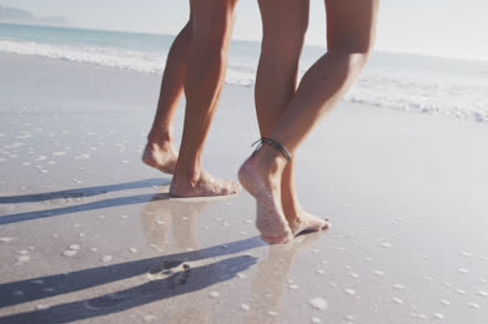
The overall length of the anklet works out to 0.09 meters.
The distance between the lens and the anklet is 1.95 meters.
